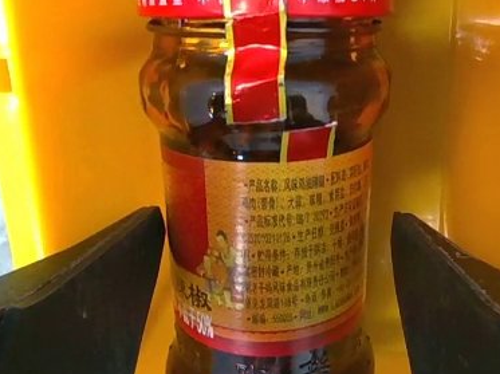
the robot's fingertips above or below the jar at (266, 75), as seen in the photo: below
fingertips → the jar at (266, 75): 55 mm
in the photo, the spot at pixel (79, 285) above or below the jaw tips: below
